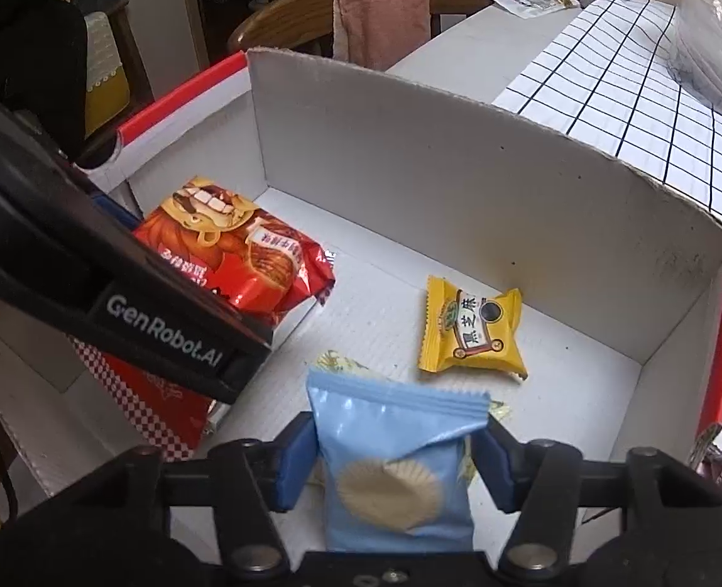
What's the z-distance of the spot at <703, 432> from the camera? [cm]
10.5 cm.
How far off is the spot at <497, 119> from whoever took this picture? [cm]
19.1 cm.
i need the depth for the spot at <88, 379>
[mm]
235 mm.
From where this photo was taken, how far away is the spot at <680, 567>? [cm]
4.3 cm.
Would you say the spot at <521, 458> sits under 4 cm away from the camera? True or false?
False.
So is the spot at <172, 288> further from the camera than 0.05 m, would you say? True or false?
True.
